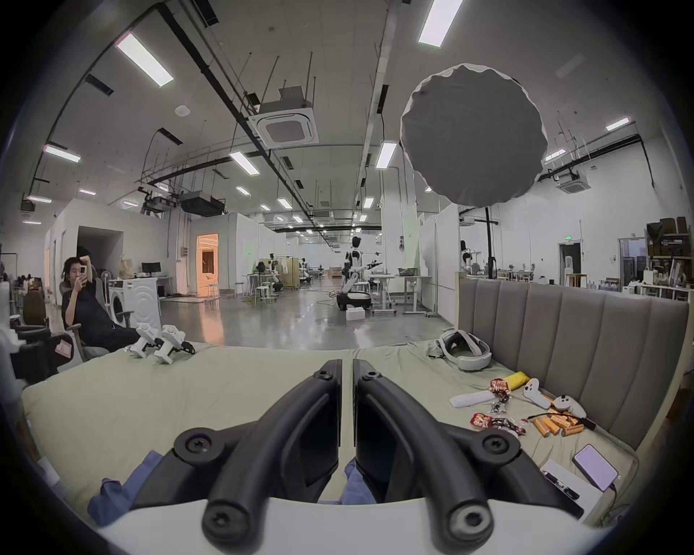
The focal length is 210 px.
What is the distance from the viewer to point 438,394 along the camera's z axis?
0.56 m

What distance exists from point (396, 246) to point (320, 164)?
155.60 inches

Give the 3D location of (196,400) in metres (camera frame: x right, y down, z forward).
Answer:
(-0.496, 0.405, 0.477)

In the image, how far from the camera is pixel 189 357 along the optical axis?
79.0 centimetres

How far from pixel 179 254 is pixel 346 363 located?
25.991 feet

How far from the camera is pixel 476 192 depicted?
97.2 cm

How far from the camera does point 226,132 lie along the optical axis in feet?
12.62

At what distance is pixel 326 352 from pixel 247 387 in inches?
17.63

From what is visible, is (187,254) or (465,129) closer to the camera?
(465,129)

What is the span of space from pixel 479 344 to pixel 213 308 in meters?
5.64

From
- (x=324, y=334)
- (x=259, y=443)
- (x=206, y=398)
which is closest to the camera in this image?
(x=259, y=443)

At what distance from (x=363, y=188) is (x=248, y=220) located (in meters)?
4.46

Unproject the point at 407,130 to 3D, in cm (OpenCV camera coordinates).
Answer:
(32.7, -80.3, 90.5)

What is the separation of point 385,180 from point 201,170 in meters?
6.37

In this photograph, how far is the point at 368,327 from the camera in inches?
121.87

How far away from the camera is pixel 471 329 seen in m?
0.90

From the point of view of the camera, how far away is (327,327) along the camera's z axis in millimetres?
3225

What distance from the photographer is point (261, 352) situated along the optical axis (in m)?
0.96

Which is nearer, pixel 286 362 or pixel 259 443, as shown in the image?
pixel 259 443

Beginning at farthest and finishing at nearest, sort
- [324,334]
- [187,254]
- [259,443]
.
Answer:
[187,254], [324,334], [259,443]

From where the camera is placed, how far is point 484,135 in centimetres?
73.6

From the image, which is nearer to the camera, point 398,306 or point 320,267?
point 398,306

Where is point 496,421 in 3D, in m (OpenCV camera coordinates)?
(0.399, 0.385, 0.362)
